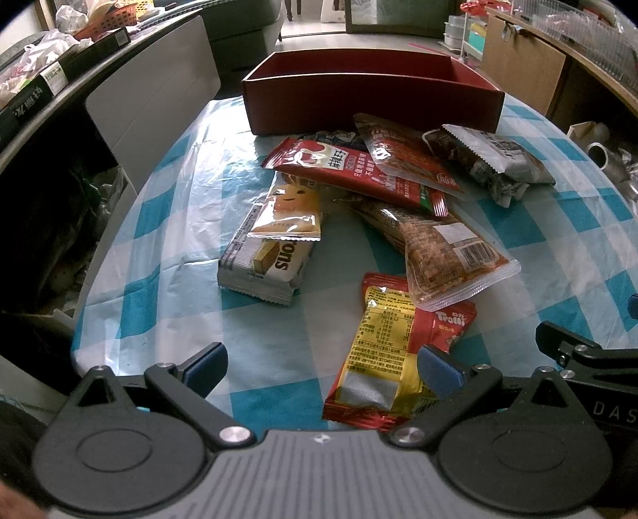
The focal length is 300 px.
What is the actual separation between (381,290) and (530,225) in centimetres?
16.4

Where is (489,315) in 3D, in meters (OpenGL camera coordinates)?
(0.115, -0.026, -0.178)

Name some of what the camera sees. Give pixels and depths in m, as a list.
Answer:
- dark red open box (370,104): 0.263 m
- long red pack (359,171): 0.204 m
- grey cabinet (156,104): 0.440 m
- grey wafer pack (267,255): 0.189 m

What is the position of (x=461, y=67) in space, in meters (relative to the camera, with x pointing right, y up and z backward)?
(0.197, 0.294, -0.306)

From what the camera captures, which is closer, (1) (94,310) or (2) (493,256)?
(2) (493,256)

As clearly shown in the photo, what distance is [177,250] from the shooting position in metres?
0.220

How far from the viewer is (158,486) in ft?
0.126

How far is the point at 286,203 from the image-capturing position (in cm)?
20.2

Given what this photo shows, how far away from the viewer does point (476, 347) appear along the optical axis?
6.63 inches

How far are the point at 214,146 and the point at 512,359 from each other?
35.2 cm

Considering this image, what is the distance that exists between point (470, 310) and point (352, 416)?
0.097m

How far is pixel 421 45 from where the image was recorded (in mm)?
1220

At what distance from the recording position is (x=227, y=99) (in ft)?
1.314

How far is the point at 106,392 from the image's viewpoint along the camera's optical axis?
7.3cm

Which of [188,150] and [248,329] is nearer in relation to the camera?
[248,329]

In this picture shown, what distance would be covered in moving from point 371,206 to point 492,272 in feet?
0.311

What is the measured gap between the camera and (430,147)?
239 mm

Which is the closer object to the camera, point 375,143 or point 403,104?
point 375,143
